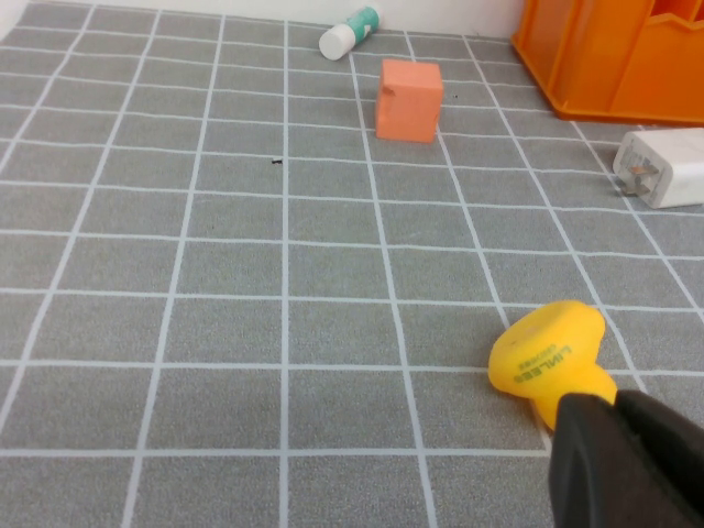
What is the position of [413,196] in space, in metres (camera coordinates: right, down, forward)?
(0.036, -0.042, 0.370)

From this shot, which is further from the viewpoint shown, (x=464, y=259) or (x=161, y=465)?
(x=464, y=259)

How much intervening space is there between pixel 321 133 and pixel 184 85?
0.343 ft

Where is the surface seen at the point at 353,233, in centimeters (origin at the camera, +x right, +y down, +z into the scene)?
(0.3, -1.9, 33.7)

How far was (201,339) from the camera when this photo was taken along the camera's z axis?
0.886ft

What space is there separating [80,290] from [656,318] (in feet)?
0.847

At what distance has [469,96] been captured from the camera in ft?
1.578

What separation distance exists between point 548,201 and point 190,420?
9.44 inches

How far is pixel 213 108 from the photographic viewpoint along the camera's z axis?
42.5 centimetres

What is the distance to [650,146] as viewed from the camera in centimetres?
38.2

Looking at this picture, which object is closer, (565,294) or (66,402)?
(66,402)

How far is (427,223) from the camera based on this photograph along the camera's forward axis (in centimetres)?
35.0

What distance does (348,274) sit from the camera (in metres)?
0.311

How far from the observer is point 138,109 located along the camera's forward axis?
1.355 ft

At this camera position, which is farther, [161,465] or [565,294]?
[565,294]

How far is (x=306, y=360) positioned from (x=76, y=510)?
0.319ft

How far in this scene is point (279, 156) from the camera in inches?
15.25

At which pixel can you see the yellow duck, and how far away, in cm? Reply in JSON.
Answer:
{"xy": [547, 350], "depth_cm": 23.2}
